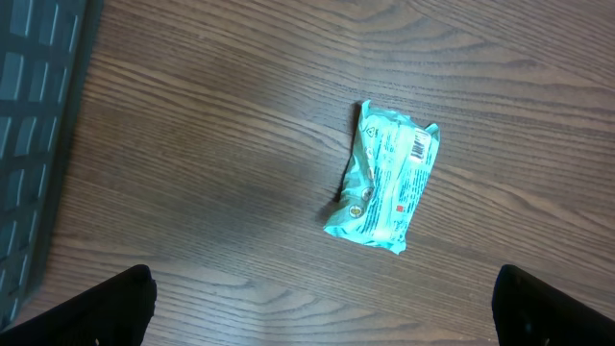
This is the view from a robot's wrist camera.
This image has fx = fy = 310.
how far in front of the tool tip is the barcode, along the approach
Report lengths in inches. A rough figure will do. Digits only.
7

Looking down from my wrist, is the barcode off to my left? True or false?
False

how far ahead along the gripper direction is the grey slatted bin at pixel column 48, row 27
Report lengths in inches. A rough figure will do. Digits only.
5

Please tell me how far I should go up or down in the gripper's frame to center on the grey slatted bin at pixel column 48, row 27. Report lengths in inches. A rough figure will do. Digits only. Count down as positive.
-3

